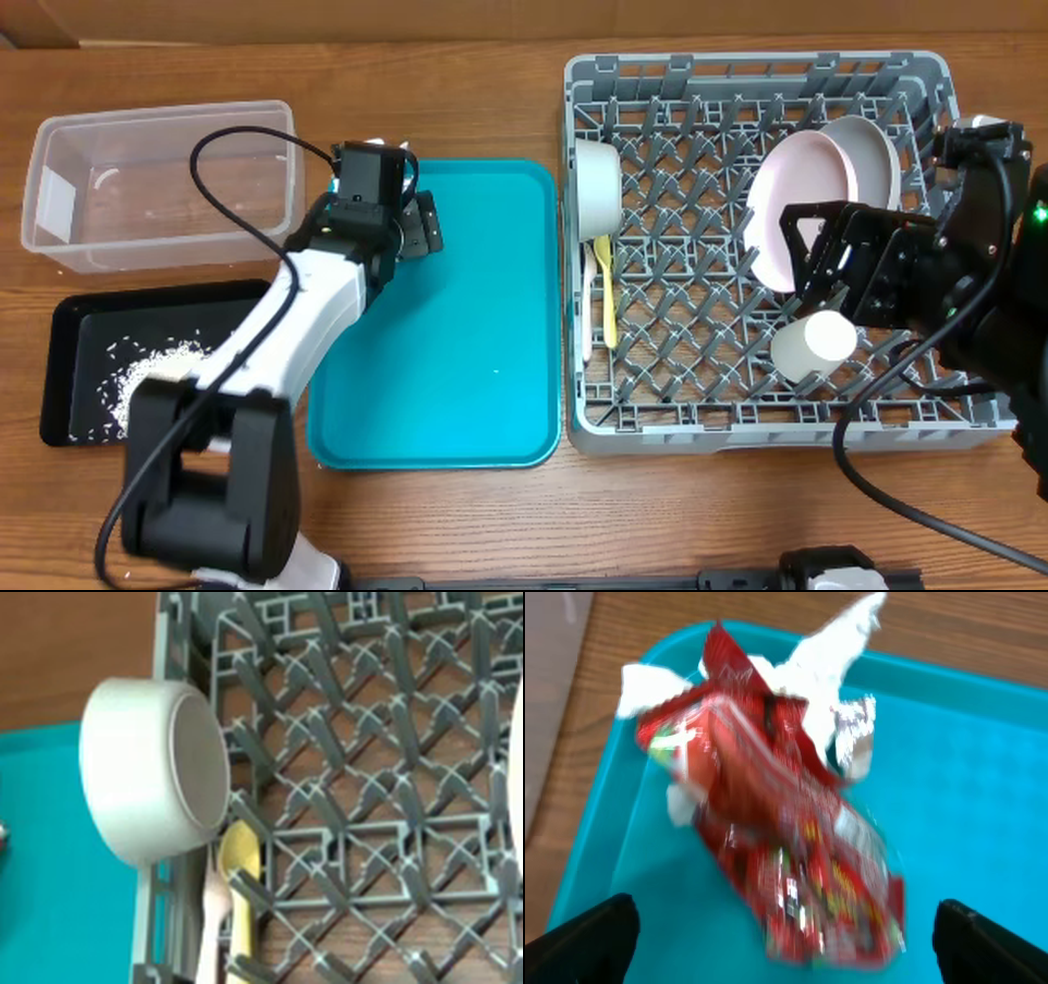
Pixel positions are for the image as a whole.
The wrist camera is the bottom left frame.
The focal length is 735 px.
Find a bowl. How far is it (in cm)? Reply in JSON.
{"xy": [152, 773], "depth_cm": 40.0}
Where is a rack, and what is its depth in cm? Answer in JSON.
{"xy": [427, 975], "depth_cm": 40.5}
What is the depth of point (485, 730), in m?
0.467
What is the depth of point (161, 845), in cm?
42.1
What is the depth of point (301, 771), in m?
0.552
